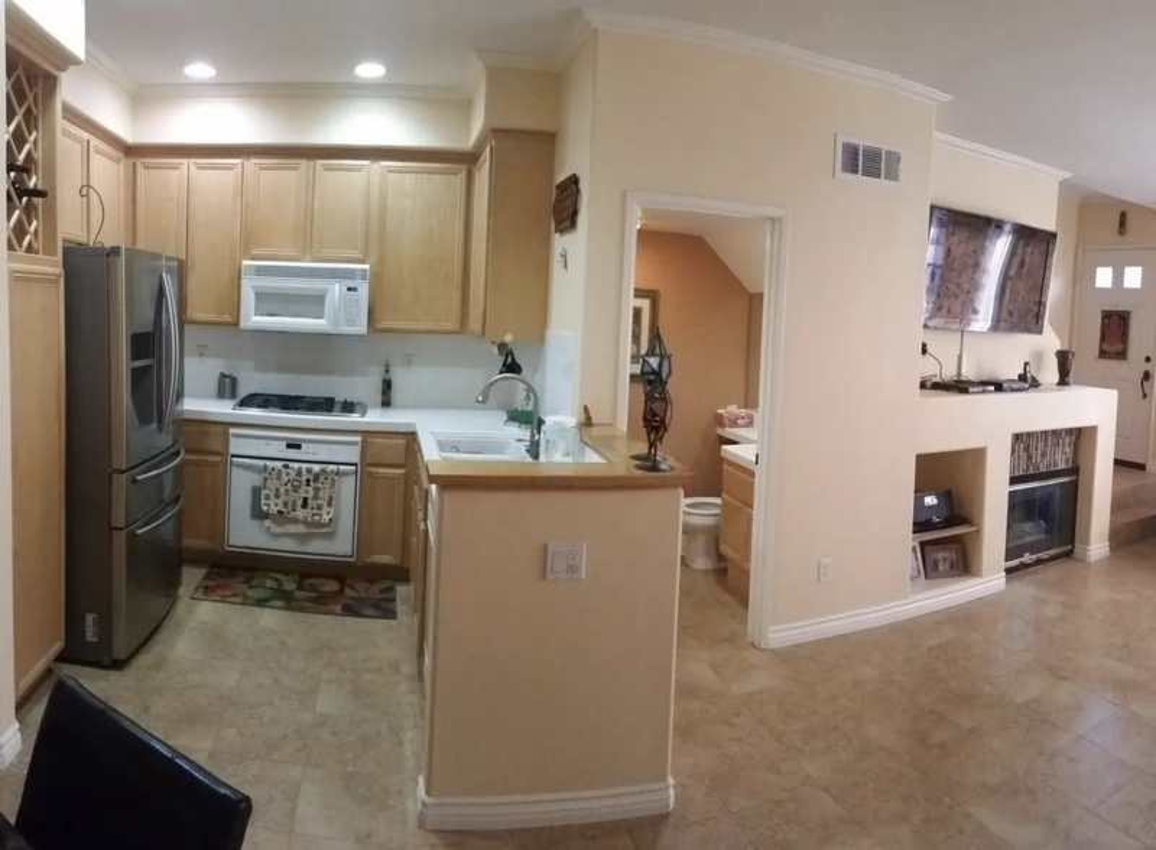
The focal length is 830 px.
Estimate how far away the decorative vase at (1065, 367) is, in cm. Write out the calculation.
Edge pixels: (1064, 349), (1064, 386)
True size ≈ 24.8 cm
Size in pixels = 386 - 349 = 37 px
Distance from the camera = focal length * true size / size in pixels = 830 * 24.8 / 37 = 556.3 cm
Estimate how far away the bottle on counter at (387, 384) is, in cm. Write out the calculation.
Edge pixels: (386, 360), (385, 407)
True size ≈ 28.6 cm
Size in pixels = sqrt((386 - 385)^2 + (407 - 360)^2) = 47 px
Distance from the camera = focal length * true size / size in pixels = 830 * 28.6 / 47 = 505.1 cm
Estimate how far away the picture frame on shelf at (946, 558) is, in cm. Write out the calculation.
Edge pixels: (922, 560), (965, 560)
True size ≈ 25.0 cm
Size in pixels = 965 - 922 = 43 px
Distance from the camera = focal length * true size / size in pixels = 830 * 25.0 / 43 = 482.6 cm
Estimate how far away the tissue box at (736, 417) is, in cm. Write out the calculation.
Edge pixels: (716, 415), (755, 415)
True size ≈ 28.0 cm
Size in pixels = 755 - 716 = 39 px
Distance from the camera = focal length * true size / size in pixels = 830 * 28.0 / 39 = 595.9 cm
